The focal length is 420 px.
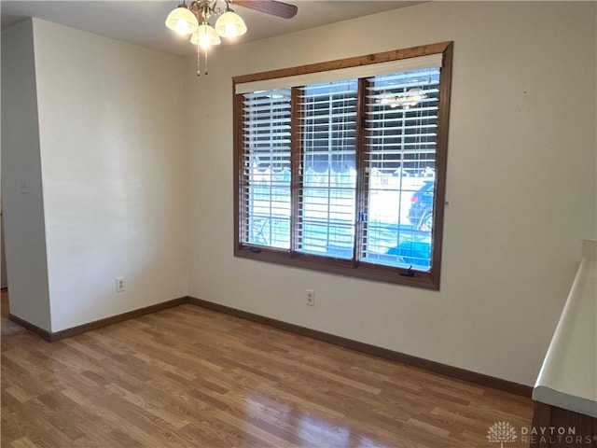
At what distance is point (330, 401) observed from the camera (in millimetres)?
2471

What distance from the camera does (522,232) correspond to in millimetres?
2482

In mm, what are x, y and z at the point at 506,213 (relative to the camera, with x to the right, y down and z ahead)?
(1252, -64, 2525)

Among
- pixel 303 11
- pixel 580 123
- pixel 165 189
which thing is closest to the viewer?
pixel 580 123

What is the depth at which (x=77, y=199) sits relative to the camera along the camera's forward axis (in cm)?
337

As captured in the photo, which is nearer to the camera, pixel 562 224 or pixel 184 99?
pixel 562 224

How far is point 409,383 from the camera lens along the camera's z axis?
8.86ft

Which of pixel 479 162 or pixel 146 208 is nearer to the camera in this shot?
pixel 479 162

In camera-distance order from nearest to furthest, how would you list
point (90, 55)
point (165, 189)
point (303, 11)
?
point (303, 11) < point (90, 55) < point (165, 189)

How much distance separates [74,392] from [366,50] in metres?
2.92

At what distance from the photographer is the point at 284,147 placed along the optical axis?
11.5 feet

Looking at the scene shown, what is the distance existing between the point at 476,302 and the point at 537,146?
1.01 metres

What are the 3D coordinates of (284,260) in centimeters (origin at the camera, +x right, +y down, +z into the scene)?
(-11, 31, 355)

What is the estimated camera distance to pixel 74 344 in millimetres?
3256

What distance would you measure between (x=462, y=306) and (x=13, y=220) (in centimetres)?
358

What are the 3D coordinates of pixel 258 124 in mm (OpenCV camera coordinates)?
(-342, -857, 3627)

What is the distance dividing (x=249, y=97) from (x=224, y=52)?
0.50m

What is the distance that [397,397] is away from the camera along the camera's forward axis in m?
2.53

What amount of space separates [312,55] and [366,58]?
47 cm

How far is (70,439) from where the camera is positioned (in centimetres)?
209

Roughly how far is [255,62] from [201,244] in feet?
5.83

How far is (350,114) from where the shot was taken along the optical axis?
3080 millimetres

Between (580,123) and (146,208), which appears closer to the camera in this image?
(580,123)
